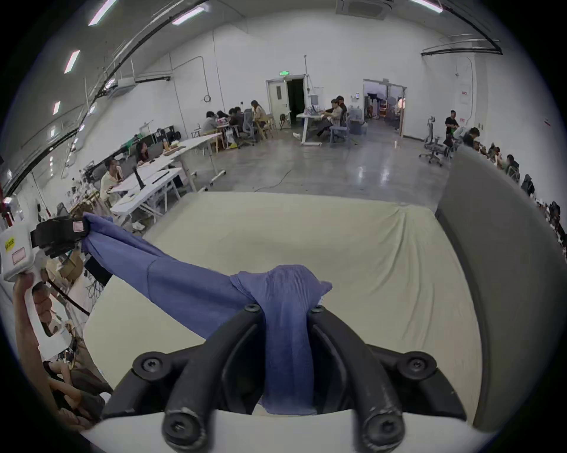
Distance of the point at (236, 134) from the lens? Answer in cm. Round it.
~394cm
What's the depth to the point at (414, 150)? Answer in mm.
~3552mm
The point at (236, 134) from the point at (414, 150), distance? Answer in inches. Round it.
~199in
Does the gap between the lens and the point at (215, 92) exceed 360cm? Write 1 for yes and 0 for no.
1
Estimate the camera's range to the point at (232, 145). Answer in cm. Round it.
~418cm
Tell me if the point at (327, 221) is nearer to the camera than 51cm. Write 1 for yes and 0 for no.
0
